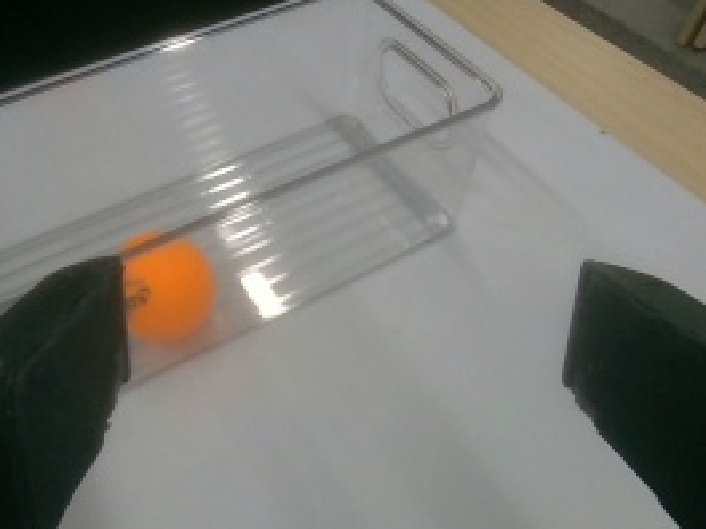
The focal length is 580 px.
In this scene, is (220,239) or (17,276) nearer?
(220,239)

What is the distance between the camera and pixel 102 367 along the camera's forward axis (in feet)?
0.27

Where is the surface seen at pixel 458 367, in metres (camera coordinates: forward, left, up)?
(0.230, -0.040, -0.039)

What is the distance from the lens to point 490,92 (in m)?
0.22

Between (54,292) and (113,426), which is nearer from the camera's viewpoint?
(54,292)

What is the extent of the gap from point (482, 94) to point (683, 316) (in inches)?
6.20

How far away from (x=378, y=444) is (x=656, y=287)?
0.14 meters

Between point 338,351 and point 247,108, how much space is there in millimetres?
125

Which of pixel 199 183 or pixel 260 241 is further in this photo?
pixel 199 183

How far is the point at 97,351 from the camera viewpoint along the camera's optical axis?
79mm

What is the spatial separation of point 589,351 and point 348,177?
0.11 metres

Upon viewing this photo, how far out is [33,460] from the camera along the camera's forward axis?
0.06 metres

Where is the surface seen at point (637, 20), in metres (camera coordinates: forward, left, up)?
(1.646, -0.771, 0.669)

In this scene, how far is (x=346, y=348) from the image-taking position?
23.1 cm

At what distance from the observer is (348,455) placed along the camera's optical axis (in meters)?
0.21

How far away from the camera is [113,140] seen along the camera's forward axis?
0.792 feet

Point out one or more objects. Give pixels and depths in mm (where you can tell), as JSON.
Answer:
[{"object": "long clear plastic bin", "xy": [303, 54]}, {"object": "orange ball", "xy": [169, 289], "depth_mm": 187}]

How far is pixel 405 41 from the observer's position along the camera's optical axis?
9.89 inches
